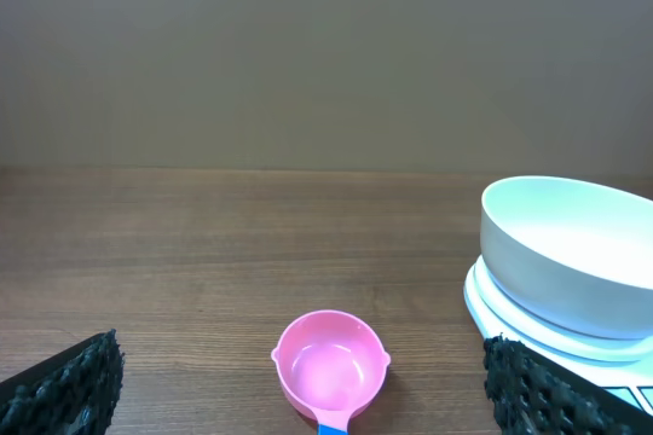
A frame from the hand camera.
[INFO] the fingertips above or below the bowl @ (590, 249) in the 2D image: below
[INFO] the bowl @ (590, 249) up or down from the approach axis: down
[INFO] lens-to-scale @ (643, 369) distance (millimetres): 276
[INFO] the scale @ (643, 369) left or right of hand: right
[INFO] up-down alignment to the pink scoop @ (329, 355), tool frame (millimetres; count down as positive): 156
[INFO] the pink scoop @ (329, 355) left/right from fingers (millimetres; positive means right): 13
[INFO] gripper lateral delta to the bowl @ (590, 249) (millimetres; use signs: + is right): 259
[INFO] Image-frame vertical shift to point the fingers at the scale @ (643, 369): down
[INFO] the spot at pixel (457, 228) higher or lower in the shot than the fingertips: higher
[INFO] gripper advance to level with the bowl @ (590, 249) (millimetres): 242
